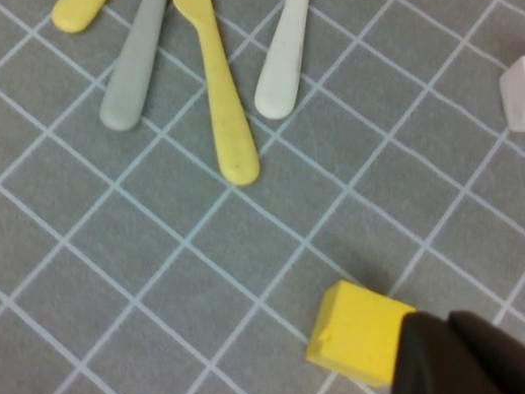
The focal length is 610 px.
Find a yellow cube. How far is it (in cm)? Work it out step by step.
Pixel: (358, 333)
Edge pixels: (344, 374), (375, 294)
Apparent size = √((375 - 344)² + (374 - 294)²) = 86 px
Real size ≈ 4.0 cm
Depth = focal length · real size / apparent size = 610 · 4.0 / 86 = 28.4 cm
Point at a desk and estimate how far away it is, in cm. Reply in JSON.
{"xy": [28, 240], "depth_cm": 31.3}
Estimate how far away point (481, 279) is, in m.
0.320
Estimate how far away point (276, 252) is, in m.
0.318
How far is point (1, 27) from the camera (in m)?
0.347
